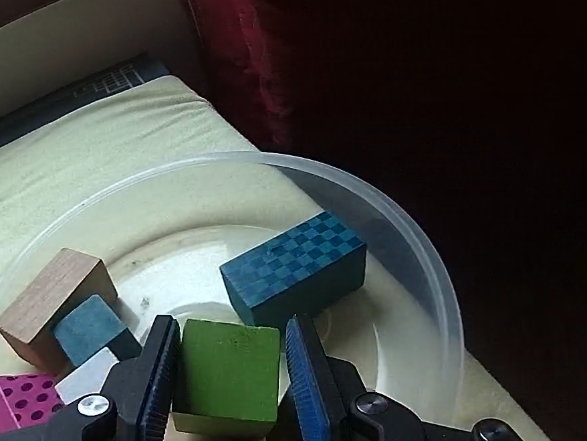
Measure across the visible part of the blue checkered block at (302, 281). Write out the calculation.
Actual size ≈ 4.1 cm
Edge pixels: (278, 235), (319, 313)
Size in the image = √((319 − 278)² + (313 − 235)²) = 88 px
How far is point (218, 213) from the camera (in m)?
0.252
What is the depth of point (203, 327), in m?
0.110
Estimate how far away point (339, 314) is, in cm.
18.6
